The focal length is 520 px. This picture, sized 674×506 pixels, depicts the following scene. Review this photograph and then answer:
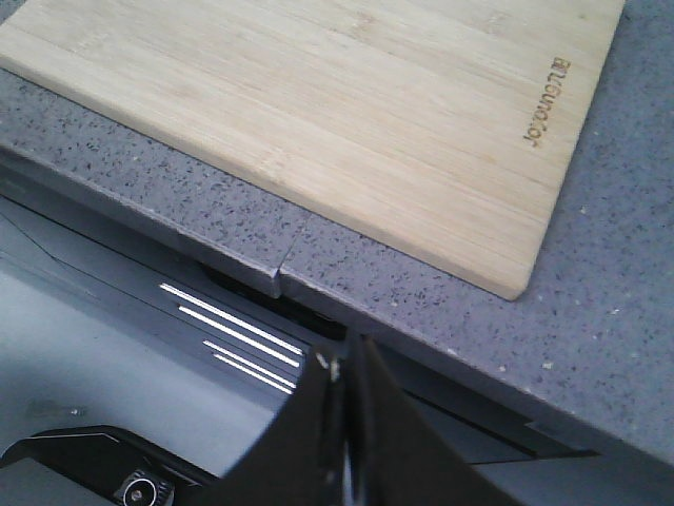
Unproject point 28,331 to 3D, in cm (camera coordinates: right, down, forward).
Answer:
(-67.5, 20.1, 116.0)

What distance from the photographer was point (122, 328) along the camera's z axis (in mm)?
1169

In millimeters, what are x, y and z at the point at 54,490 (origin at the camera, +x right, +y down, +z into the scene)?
(-458, 409, 856)

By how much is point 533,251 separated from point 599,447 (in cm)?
10.4

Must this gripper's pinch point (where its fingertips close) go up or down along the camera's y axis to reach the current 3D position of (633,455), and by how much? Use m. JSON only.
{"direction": "down", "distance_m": 0.072}

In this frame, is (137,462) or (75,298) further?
(75,298)

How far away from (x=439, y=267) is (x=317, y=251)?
64mm

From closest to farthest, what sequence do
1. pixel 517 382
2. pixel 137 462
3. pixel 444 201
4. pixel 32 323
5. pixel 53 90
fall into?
1. pixel 517 382
2. pixel 444 201
3. pixel 53 90
4. pixel 137 462
5. pixel 32 323

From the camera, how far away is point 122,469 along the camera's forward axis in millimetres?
957

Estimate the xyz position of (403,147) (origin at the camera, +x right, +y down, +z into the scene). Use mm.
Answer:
(38, -51, 284)

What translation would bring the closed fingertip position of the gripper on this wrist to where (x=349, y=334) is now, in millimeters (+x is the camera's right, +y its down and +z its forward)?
(6, 22, 181)

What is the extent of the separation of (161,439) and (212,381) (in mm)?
148

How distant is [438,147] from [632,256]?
119mm

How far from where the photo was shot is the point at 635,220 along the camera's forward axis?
0.291 meters

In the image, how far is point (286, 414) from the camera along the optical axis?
83mm

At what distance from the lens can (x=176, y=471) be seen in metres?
0.990

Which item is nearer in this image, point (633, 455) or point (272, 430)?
point (272, 430)

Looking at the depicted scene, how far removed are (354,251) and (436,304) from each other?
0.050m

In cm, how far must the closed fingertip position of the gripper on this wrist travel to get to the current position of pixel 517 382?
16.3

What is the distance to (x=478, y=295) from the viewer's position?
268mm

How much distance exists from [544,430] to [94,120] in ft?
1.005

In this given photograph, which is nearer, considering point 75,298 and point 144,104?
point 144,104

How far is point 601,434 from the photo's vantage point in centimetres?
24.9

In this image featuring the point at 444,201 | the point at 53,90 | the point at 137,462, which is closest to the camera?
the point at 444,201

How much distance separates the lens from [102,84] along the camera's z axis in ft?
0.968

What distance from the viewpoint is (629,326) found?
26.5 centimetres

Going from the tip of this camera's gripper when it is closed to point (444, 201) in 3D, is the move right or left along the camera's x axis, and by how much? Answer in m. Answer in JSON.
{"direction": "right", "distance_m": 0.055}
